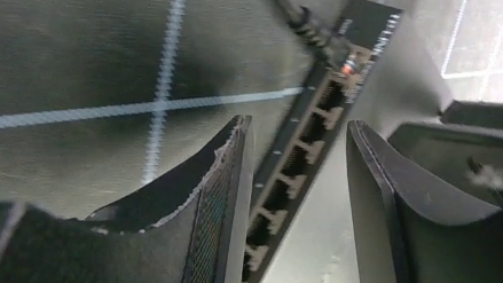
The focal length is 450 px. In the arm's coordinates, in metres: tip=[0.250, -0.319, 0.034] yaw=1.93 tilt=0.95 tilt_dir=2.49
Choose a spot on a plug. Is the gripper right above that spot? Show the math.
Plug: pixel (325, 38)
Going straight down, the gripper lands at: (250, 109)
Offset right in the picture ≈ 0.025 m
Offset up in the picture ≈ 0.024 m
Picture right, in the arm's axes = (cos(yaw), sin(yaw)) = (cos(1.93), sin(1.93)) = (-0.352, 0.936)
Picture up, in the arm's axes = (-sin(yaw), cos(yaw)) = (-0.936, -0.352)
Move = offset right × picture right + offset up × picture up = 0.025 × (-0.352, 0.936) + 0.024 × (-0.936, -0.352) = (-0.031, 0.015) m
Goal = tip + move = (0.250, -0.319) + (-0.031, 0.015) = (0.219, -0.304) m
Distance to move = √((-0.031)² + 0.015²) = 0.034 m
Lined up (within 0.02 m)? 0.034 ≥ 0.02, so no
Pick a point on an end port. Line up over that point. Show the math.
End port: pixel (339, 72)
Going straight down, the gripper lands at: (250, 109)
Offset right in the picture ≈ 0.032 m
Offset up in the picture ≈ 0.008 m
Picture right, in the arm's axes = (cos(yaw), sin(yaw)) = (cos(1.93), sin(1.93)) = (-0.352, 0.936)
Picture up, in the arm's axes = (-sin(yaw), cos(yaw)) = (-0.936, -0.352)
Move = offset right × picture right + offset up × picture up = 0.032 × (-0.352, 0.936) + 0.008 × (-0.936, -0.352) = (-0.019, 0.027) m
Goal = tip + move = (0.250, -0.319) + (-0.019, 0.027) = (0.231, -0.292) m
Distance to move = √((-0.019)² + 0.027²) = 0.033 m
Already lined up (within 0.02 m)? 0.033 ≥ 0.02, so no
